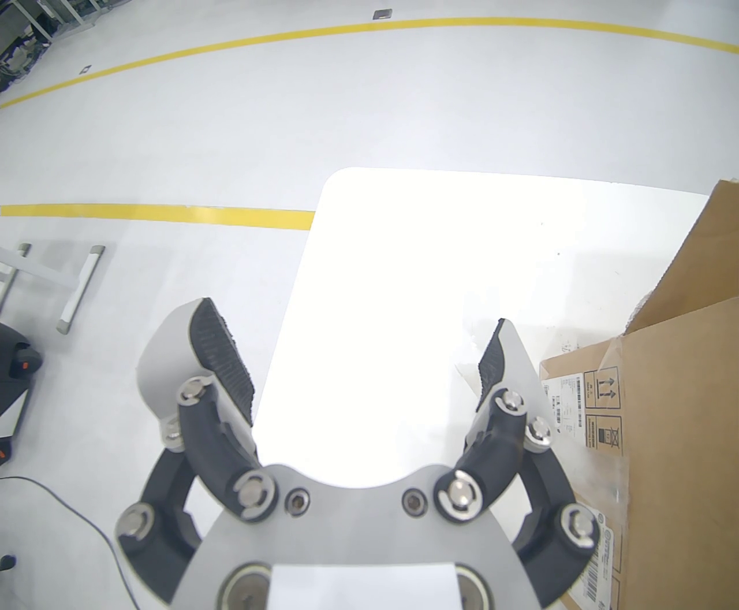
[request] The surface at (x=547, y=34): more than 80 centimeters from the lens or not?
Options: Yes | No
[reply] Yes
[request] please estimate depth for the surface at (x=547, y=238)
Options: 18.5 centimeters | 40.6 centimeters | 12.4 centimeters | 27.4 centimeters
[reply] 40.6 centimeters
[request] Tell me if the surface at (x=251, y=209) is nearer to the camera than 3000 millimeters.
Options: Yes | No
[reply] Yes
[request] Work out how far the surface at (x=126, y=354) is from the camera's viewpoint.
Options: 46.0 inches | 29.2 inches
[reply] 46.0 inches
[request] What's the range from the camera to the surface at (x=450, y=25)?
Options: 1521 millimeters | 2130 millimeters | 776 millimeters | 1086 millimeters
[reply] 1521 millimeters
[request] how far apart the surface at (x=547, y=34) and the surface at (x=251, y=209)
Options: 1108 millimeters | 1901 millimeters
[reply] 1901 millimeters
